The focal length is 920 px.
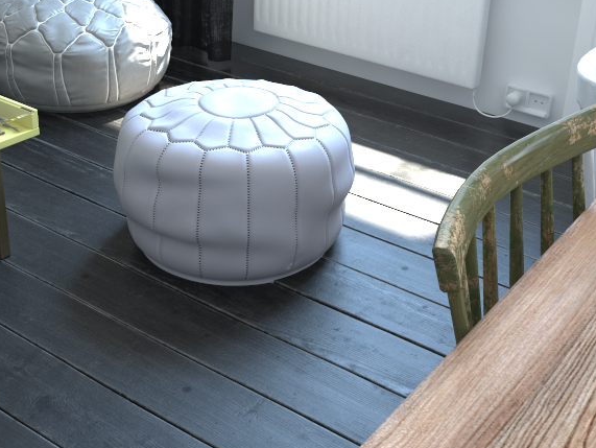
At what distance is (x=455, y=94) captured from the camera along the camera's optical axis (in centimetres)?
335

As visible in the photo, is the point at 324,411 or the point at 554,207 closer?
the point at 324,411

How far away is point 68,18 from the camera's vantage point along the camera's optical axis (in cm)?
302

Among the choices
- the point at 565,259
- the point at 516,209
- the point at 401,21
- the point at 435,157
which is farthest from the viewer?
the point at 401,21

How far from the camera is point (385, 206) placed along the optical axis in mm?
2669

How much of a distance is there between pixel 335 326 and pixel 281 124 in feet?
1.64

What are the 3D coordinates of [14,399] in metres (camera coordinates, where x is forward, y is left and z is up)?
(1.90, 0.57, -0.35)

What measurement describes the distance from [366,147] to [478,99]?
1.84 feet

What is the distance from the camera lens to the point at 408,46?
10.8 ft

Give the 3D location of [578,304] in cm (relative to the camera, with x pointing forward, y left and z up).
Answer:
(97, -30, -8)

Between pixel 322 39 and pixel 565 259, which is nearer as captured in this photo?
pixel 565 259

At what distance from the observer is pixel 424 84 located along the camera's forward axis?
11.2 ft

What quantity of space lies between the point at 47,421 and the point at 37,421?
0.07 ft

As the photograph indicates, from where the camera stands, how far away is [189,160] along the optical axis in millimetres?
2113

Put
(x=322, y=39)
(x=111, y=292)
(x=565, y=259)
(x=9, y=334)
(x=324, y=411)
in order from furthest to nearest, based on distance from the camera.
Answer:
(x=322, y=39)
(x=111, y=292)
(x=9, y=334)
(x=324, y=411)
(x=565, y=259)

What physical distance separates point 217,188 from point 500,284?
76 centimetres

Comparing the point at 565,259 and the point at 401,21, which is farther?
the point at 401,21

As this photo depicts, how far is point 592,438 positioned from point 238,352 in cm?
131

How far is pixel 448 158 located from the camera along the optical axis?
2957mm

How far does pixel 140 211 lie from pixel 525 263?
1.00 meters

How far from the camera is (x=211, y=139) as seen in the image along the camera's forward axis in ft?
7.07

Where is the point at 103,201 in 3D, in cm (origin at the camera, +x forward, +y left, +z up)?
(262, 55, 7)

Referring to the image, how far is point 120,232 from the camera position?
2478 mm
